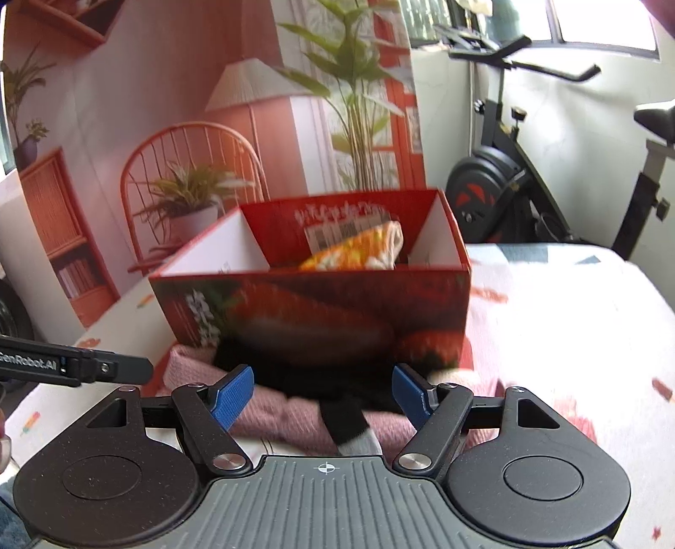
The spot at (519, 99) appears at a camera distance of 891 mm.
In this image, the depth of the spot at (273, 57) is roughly 643 mm.
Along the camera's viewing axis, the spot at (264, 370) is 277 mm out.
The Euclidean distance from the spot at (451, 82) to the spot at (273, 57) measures 871 mm.
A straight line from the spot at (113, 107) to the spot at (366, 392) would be 892 mm long.
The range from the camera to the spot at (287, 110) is 731 mm.
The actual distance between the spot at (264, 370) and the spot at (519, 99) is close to 1339 mm.
